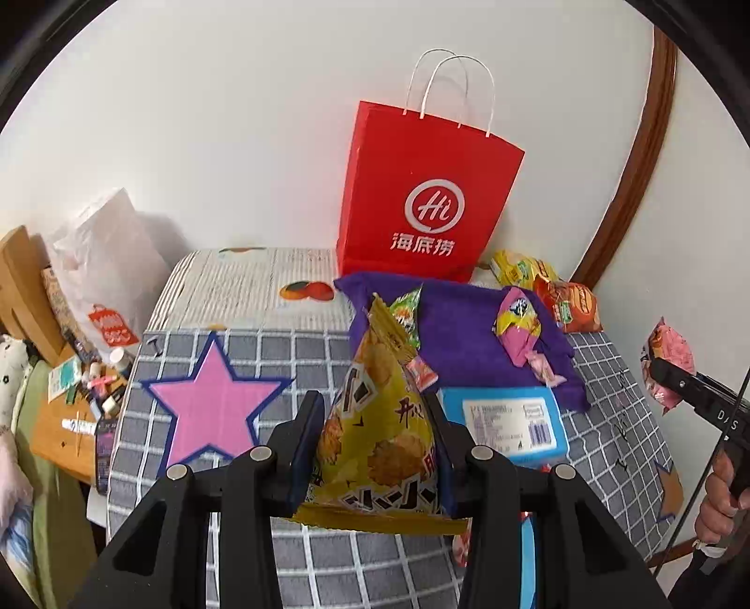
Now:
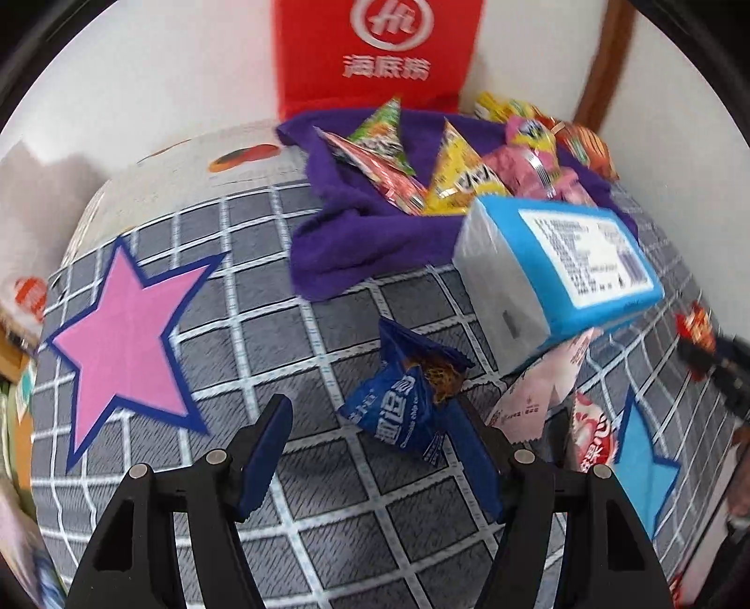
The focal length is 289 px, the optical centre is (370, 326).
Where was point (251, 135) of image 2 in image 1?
[312, 265]
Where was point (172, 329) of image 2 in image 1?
[254, 417]
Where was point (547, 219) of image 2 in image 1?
[480, 406]
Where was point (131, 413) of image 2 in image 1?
[220, 458]
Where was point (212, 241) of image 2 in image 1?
[284, 367]
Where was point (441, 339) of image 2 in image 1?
hidden
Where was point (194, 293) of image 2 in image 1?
[271, 399]
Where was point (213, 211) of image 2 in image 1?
[285, 342]
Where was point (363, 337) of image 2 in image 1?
hidden
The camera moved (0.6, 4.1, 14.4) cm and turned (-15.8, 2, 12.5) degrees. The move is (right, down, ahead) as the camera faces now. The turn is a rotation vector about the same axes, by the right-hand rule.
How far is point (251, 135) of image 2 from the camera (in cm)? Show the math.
In image 1: (312, 265)
Lens distortion: too large to triangulate
Estimated depth ≈ 28.5 cm
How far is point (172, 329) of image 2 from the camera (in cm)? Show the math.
In image 1: (254, 417)
Lens distortion: too large to triangulate
Estimated depth ≈ 14.9 cm
